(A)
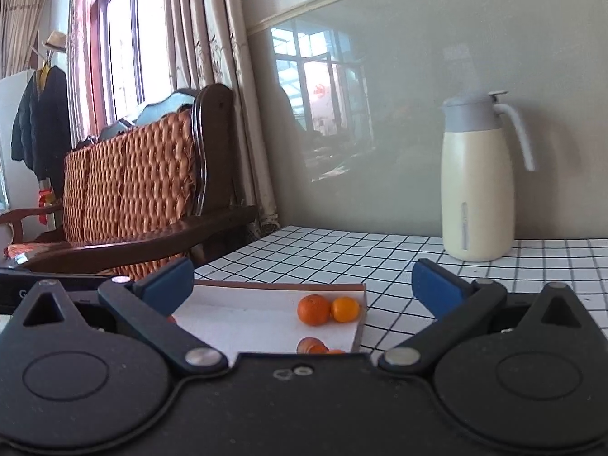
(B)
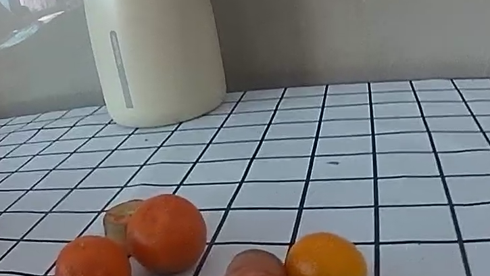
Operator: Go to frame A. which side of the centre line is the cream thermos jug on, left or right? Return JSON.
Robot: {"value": "right"}
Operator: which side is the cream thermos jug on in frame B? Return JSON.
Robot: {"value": "left"}
